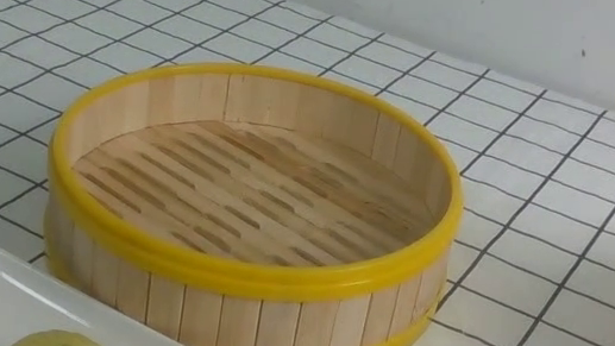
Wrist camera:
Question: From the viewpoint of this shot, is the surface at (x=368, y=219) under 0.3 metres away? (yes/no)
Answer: no

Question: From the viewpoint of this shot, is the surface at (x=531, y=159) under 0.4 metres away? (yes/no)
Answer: no

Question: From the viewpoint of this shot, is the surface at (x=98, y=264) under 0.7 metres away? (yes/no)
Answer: yes

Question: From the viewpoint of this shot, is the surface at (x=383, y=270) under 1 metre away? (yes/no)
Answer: yes

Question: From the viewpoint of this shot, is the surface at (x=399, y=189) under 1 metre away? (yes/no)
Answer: yes

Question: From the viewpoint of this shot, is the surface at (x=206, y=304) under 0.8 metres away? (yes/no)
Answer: yes

